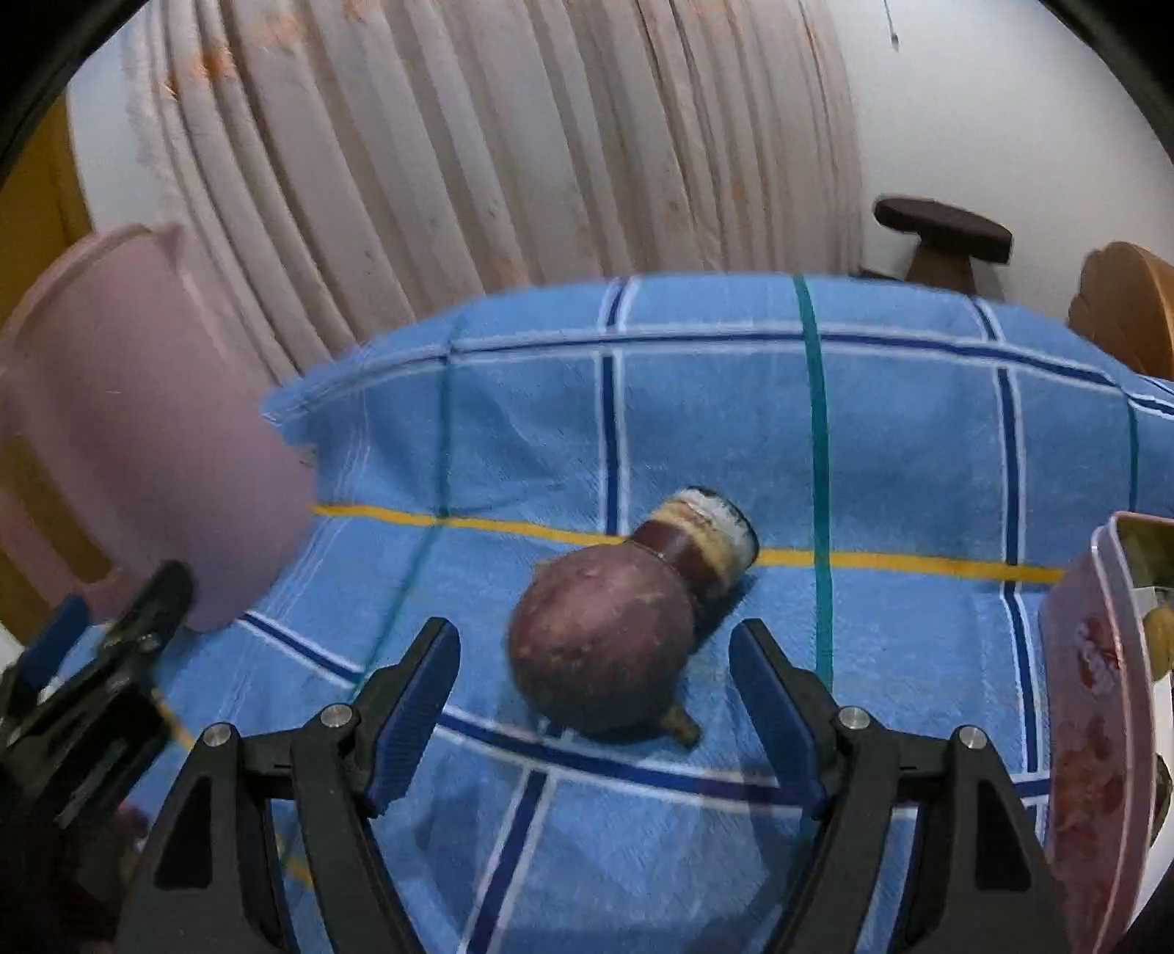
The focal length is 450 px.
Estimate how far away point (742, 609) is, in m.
0.134
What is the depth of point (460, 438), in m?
0.191
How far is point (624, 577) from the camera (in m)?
0.102
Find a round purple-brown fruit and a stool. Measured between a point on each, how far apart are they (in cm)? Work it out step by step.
Round purple-brown fruit: at (601, 627), depth ≈ 9.3 cm
Stool: at (902, 213), depth ≈ 106.9 cm
Difference across the image ≈ 155.1 cm
Depth difference = 106.9 - 9.3 = 97.6 cm
Straight-line distance = sqrt(difference across the image^2 + depth difference^2) = sqrt(155.1^2 + 97.6^2) = 183.3 cm
